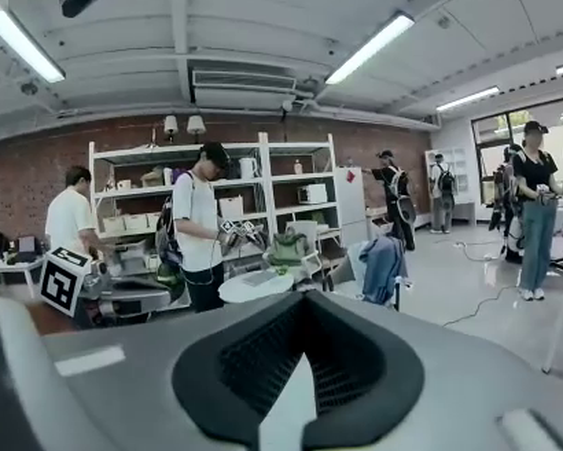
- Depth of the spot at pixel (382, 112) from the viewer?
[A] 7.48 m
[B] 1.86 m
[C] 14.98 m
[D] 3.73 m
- D
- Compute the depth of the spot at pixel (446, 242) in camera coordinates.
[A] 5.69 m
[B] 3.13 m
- B
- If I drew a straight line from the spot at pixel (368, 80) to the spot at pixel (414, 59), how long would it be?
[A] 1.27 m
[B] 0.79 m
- B
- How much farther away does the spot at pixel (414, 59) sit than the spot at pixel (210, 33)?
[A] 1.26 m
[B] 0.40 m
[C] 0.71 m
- B
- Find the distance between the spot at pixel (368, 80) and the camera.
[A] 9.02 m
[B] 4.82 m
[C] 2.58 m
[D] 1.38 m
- C
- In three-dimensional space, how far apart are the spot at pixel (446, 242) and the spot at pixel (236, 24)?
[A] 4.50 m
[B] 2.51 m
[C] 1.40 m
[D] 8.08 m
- A
